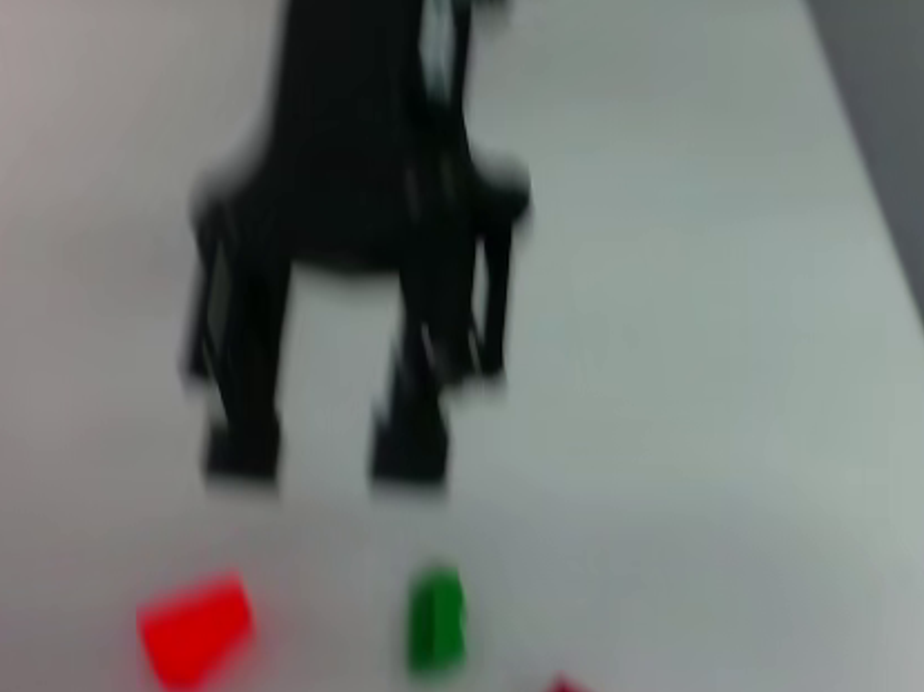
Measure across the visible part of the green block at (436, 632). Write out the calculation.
Actual size ≈ 3.1 cm
Opposite edges: (436, 568), (436, 675)
Size in the image = 675 - 568 = 107 px
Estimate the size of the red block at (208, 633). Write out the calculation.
Actual size ≈ 3.2 cm
Opposite edges: (147, 658), (251, 616)
Size in the image = √((251 - 147)² + (658 - 616)²) = 112 px
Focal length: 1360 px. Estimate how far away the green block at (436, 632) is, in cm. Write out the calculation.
Distance from the camera = focal length × actual size / size in the image = 1360 × 3.1 / 107 = 39.4 cm
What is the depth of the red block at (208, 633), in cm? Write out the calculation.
Distance from the camera = focal length × actual size / size in the image = 1360 × 3.2 / 112 = 38.9 cm
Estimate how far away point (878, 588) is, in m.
0.425
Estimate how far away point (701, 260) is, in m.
0.518
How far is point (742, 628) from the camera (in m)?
0.414
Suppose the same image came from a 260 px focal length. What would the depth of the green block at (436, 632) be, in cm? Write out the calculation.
Distance from the camera = focal length × actual size / size in the image = 260 × 3.1 / 107 = 7.5 cm
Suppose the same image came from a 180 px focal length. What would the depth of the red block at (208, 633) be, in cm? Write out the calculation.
Distance from the camera = focal length × actual size / size in the image = 180 × 3.2 / 112 = 5.1 cm
